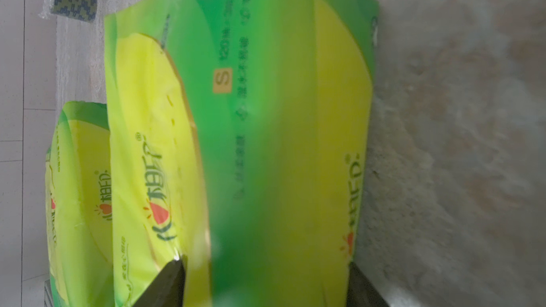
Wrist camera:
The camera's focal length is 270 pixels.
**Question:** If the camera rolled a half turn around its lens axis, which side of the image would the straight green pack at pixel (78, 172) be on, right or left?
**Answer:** right

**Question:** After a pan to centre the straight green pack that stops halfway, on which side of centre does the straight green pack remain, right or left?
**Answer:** left

